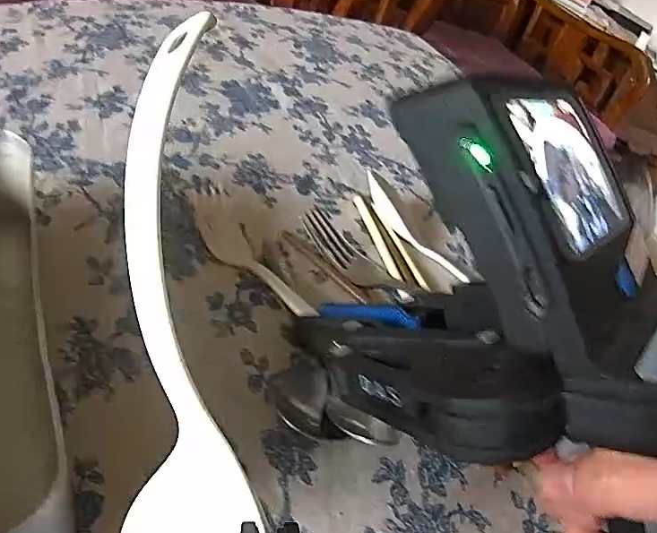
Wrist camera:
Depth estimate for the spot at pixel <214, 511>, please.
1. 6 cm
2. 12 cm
2
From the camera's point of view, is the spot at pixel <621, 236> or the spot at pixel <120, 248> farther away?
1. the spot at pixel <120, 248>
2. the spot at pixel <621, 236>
1
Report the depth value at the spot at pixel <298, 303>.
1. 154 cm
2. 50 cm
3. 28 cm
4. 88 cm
3
